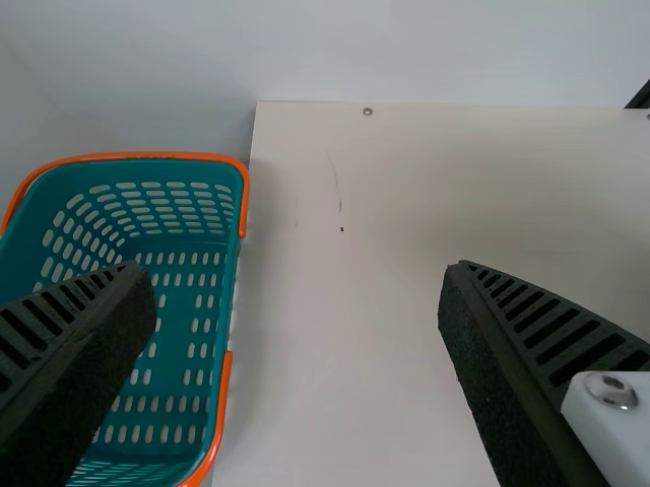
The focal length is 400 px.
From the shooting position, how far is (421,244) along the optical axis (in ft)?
1.62

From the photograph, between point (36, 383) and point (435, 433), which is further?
point (435, 433)

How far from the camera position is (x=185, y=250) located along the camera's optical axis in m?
0.64

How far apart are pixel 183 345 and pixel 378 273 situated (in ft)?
0.98

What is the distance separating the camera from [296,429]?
39.6cm

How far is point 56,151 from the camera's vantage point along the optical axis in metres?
0.64

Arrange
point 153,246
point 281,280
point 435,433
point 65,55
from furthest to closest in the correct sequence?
point 153,246 → point 65,55 → point 281,280 → point 435,433

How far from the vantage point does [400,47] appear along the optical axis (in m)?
0.52

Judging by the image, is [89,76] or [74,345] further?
[89,76]

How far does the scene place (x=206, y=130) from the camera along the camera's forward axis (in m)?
0.66

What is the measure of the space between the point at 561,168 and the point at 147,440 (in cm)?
65.5

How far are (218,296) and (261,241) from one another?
0.16 m

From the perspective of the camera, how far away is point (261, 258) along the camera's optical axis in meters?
0.48

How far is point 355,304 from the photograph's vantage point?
1.502 ft

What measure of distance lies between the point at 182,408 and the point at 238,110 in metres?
0.44

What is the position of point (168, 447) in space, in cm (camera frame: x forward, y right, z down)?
(47.9, -19.2, 25.8)

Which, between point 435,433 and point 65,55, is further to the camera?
point 65,55

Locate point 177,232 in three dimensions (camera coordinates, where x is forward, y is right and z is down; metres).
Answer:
(0.629, -0.235, -0.007)

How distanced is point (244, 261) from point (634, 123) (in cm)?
61.1

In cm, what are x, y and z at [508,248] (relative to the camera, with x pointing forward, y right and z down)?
(49.4, 22.9, 1.4)

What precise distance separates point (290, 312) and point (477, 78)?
0.42 metres

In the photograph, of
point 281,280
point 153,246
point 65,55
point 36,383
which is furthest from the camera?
point 153,246

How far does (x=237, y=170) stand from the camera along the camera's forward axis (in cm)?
47.7
